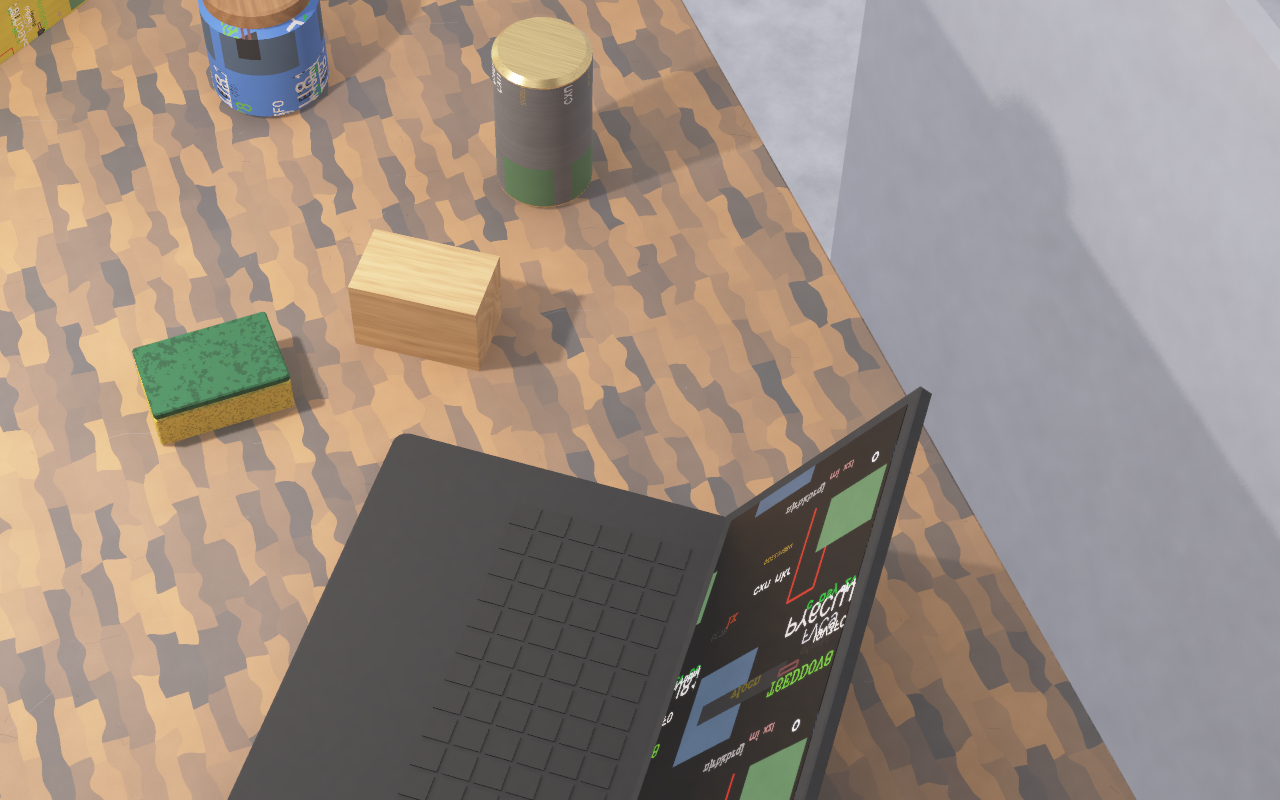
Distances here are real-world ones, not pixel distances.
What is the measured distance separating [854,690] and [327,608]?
0.314 metres

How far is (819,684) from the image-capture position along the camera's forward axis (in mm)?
1089

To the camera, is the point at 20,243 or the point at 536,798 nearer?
the point at 536,798

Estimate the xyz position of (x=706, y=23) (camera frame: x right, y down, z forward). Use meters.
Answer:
(0.083, -0.468, 2.720)

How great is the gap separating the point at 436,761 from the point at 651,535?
7.74 inches

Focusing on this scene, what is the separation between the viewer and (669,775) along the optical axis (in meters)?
1.192

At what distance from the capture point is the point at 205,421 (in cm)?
137.2

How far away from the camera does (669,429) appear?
1.392 m

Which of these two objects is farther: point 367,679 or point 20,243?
point 20,243

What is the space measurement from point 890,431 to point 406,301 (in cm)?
35.1

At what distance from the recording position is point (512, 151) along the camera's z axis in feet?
4.799

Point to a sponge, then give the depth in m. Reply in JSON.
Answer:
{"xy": [213, 377], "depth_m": 1.367}

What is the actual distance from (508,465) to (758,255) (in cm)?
24.6

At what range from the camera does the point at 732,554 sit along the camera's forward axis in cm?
129.3

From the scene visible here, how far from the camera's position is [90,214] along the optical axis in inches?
58.67

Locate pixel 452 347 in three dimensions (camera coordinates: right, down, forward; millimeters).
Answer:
(-120, -34, 1403)

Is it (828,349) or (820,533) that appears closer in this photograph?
(820,533)

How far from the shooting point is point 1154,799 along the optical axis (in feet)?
6.472
